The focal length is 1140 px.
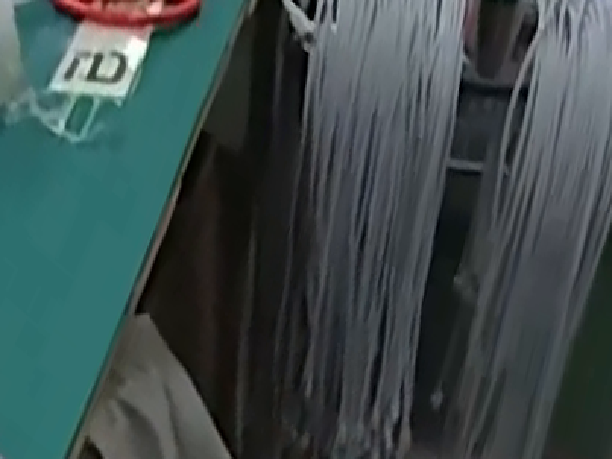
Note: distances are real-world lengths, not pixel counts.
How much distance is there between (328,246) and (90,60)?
0.296 metres

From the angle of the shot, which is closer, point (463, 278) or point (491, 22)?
point (491, 22)

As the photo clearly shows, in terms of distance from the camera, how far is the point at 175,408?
0.847 m

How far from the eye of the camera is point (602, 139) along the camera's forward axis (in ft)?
2.327

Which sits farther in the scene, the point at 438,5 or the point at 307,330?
the point at 307,330

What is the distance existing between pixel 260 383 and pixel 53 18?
42.7 centimetres

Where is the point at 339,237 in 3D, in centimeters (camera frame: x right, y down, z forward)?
(2.3, 0.6, 79.5)

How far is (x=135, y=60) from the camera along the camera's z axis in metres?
0.553

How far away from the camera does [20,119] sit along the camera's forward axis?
515mm

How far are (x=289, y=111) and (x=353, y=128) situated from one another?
4.9 centimetres

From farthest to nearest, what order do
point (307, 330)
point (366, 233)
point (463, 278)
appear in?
point (463, 278) → point (307, 330) → point (366, 233)

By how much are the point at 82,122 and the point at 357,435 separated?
19.49 inches

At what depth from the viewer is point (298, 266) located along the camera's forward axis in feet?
2.720

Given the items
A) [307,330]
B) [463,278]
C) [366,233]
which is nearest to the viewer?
[366,233]

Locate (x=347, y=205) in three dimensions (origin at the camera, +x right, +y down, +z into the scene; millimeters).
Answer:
(28, -16, 776)

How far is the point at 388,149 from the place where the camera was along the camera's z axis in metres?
0.741

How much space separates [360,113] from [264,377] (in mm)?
278

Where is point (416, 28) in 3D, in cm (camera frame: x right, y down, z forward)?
(7.0, -12.6, 71.0)

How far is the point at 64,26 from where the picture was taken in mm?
577

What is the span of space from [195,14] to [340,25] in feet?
0.562

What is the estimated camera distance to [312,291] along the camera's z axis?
837mm

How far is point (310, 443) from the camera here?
0.952 metres

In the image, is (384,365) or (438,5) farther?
(384,365)
